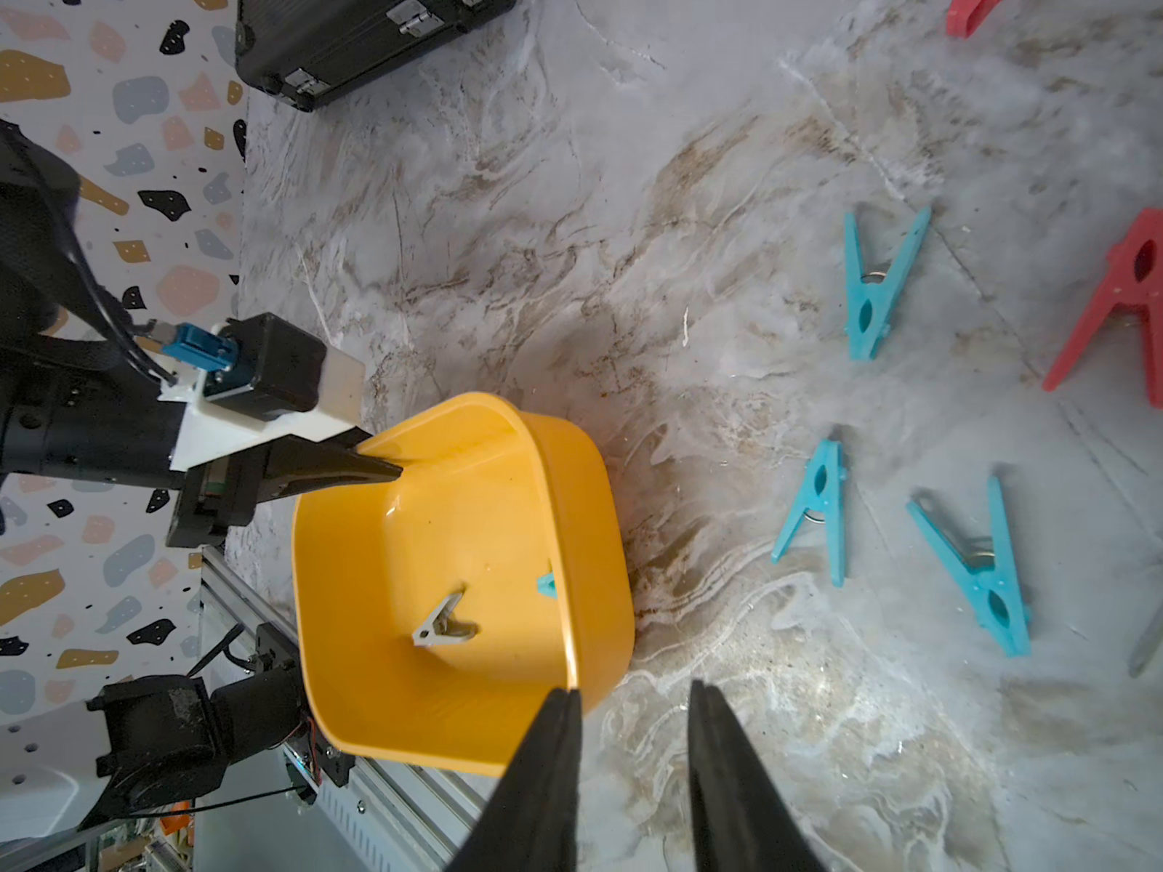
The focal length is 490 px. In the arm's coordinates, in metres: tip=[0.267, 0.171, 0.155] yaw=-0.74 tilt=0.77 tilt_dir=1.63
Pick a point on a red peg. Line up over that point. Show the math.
Red peg: pixel (1121, 308)
Where the gripper would land: (828, 572)
Error right in the picture ~ 0.092 m
Error up in the picture ~ 0.091 m
Picture right, in the arm's axes = (cos(yaw), sin(yaw)) = (cos(-0.74), sin(-0.74)) = (0.738, -0.674)
Picture up, in the arm's axes = (-sin(yaw), cos(yaw)) = (0.674, 0.738)
Move = error right * picture right + error up * picture up = 0.092 * (0.738, -0.674) + 0.091 * (0.674, 0.738) = (0.129, 0.005) m
Target = tip + move = (0.267, 0.171) + (0.129, 0.005) = (0.396, 0.176) m
Distance to move = sqrt(0.129**2 + 0.005**2) = 0.129 m
Lined up to begin with (within 0.02 m)? 0.129 >= 0.02, so no
